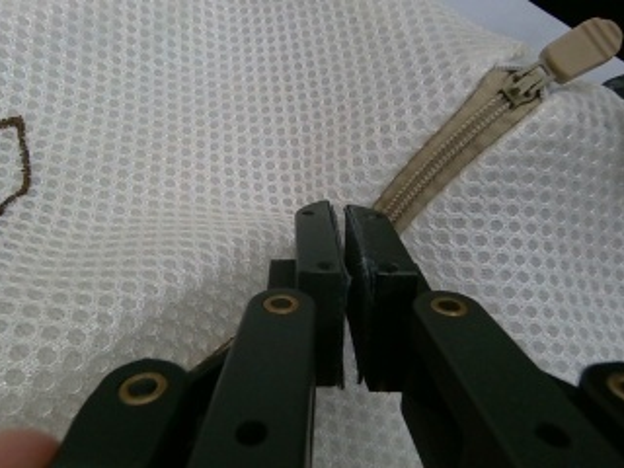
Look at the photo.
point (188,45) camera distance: 6.1 inches.
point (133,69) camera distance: 5.6 inches.
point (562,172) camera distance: 4.6 inches.
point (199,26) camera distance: 6.2 inches.
